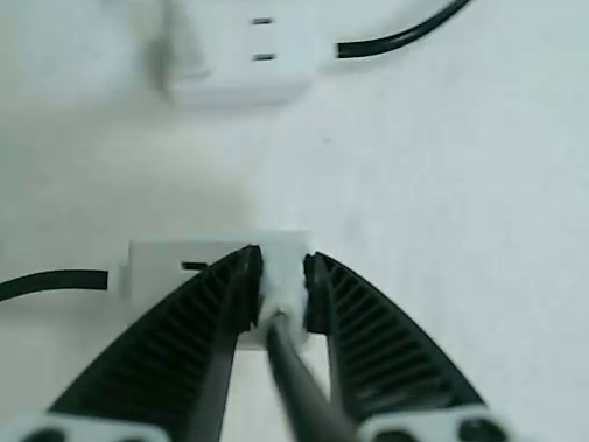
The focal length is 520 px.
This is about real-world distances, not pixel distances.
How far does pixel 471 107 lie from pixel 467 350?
0.288 feet

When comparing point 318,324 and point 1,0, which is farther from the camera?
point 1,0

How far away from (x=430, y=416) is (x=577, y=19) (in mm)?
186

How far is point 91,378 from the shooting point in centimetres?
9.1

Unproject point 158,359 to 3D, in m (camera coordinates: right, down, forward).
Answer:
(-0.024, 0.025, 0.096)

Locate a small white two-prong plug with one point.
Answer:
[284, 286]

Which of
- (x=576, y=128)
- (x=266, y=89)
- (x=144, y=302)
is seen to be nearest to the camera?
(x=144, y=302)

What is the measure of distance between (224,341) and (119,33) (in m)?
0.123

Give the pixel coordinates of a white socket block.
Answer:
(188, 266)

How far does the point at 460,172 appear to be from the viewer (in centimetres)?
19.0

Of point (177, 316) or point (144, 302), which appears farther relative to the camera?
point (144, 302)

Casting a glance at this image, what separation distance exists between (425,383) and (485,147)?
0.125 m

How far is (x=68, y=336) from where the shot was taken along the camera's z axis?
0.169 meters

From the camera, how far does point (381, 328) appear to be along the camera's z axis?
0.105 meters

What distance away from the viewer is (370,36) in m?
0.190

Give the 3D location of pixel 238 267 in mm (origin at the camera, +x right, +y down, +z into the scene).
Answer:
(-13, 11, 126)

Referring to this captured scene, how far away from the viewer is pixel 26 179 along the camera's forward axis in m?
0.172

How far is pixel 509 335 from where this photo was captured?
18.6cm

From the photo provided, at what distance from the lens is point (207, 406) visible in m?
0.092
